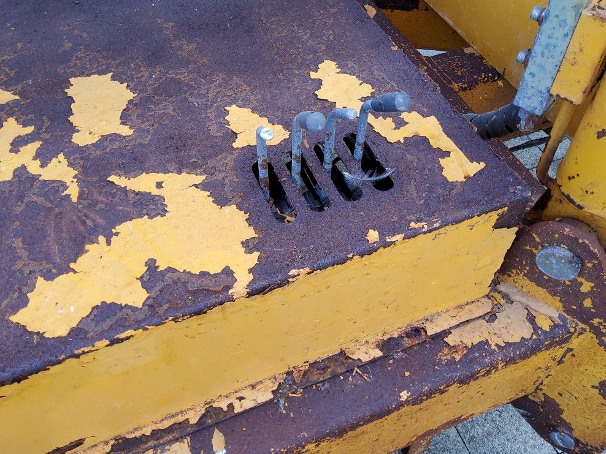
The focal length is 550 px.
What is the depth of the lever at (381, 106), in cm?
63.7
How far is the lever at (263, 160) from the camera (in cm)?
63.2
